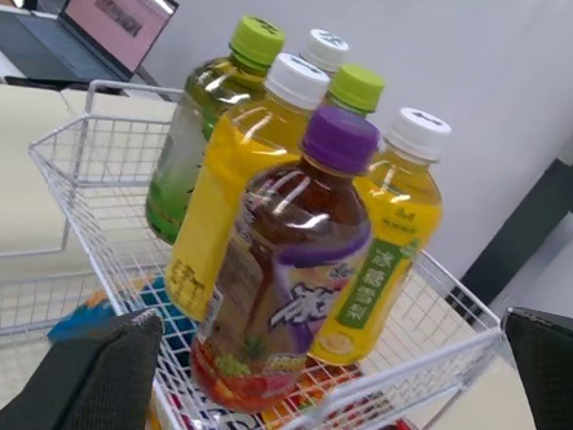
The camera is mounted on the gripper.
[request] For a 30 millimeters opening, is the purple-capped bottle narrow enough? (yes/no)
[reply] no
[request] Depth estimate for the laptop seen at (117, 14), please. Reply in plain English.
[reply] Roughly 1133 millimeters from the viewpoint.
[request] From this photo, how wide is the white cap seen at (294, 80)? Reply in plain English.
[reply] The white cap seen at (294, 80): about 30 millimeters.
